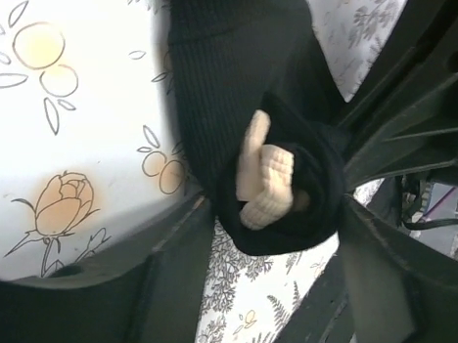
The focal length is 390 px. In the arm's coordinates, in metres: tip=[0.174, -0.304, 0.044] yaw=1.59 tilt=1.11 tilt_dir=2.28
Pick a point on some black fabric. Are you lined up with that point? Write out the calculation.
Black fabric: pixel (248, 55)
Spot straight below the gripper: (274, 202)
Error right in the picture ≈ 0.003 m
Error up in the picture ≈ 0.055 m
Picture right, in the arm's axes = (cos(yaw), sin(yaw)) = (cos(1.59), sin(1.59)) = (-0.019, 1.000)
Picture up, in the arm's axes = (-sin(yaw), cos(yaw)) = (-1.000, -0.019)
Move = error right × picture right + error up × picture up = 0.003 × (-0.019, 1.000) + 0.055 × (-1.000, -0.019) = (-0.055, 0.002) m
New position = tip + move = (0.174, -0.304) + (-0.055, 0.002) = (0.119, -0.302) m
Distance to move = √((-0.055)² + 0.002²) = 0.055 m
Lined up (within 0.02 m)? 0.055 ≥ 0.02, so no
